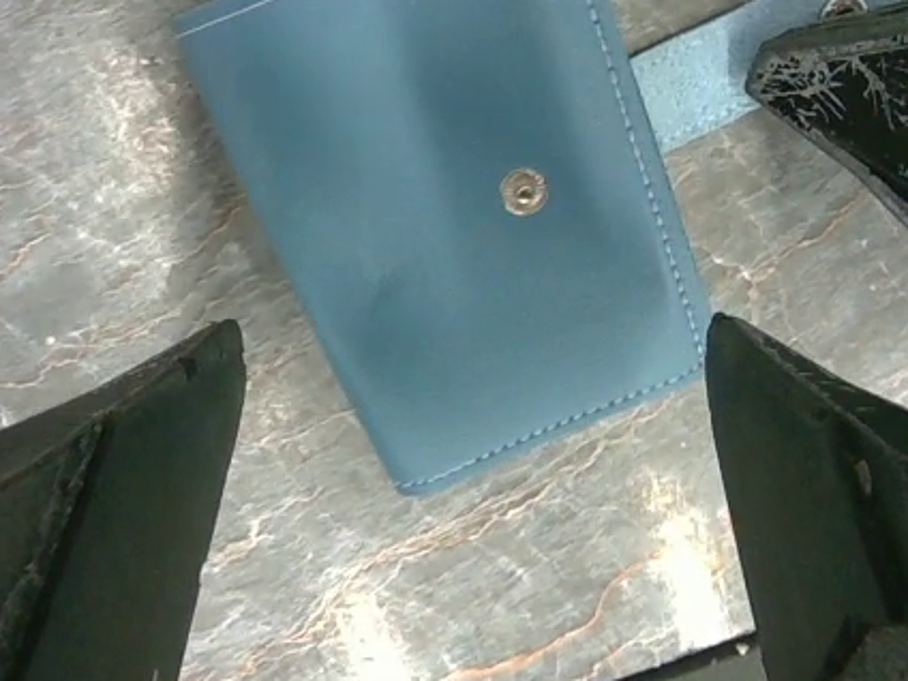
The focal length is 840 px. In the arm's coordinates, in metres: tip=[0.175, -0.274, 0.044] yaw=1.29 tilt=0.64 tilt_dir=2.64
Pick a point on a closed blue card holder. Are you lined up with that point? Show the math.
Closed blue card holder: at (440, 183)
Where the gripper would land if lowered straight down: (459, 318)
Error right in the picture ≈ -0.004 m
Error up in the picture ≈ 0.027 m
Picture right, in the arm's axes = (cos(yaw), sin(yaw)) = (cos(1.29), sin(1.29)) = (0.277, 0.961)
Picture up, in the arm's axes = (-sin(yaw), cos(yaw)) = (-0.961, 0.277)
Move = error right * picture right + error up * picture up = -0.004 * (0.277, 0.961) + 0.027 * (-0.961, 0.277) = (-0.027, 0.004) m
Target = tip + move = (0.175, -0.274) + (-0.027, 0.004) = (0.148, -0.270) m
Distance to move = sqrt((-0.027)^2 + 0.004^2) = 0.027 m
Lined up (within 0.02 m)? 0.027 >= 0.02, so no
